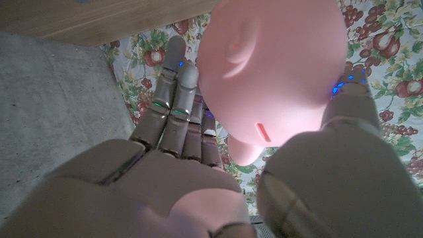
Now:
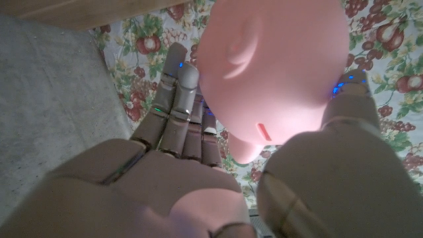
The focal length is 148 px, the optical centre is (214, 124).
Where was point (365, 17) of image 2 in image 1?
[361, 27]
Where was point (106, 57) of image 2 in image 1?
[115, 70]
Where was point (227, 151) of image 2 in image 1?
[230, 157]
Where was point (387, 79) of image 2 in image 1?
[386, 84]
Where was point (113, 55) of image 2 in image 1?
[122, 68]
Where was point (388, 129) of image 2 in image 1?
[391, 134]
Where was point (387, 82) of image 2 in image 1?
[387, 88]
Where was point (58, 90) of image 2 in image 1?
[72, 103]
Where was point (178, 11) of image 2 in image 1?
[183, 26]
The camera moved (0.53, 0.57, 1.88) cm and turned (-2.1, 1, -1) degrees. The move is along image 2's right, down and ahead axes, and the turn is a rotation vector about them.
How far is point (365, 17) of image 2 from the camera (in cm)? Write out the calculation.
In image 1: (361, 27)
Lens distortion: small, but non-square pixels can throw off triangulation
Depth ≈ 45.9 cm
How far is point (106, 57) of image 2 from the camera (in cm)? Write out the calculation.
In image 1: (115, 70)
Lens distortion: small, but non-square pixels can throw off triangulation
Depth ≈ 57.7 cm
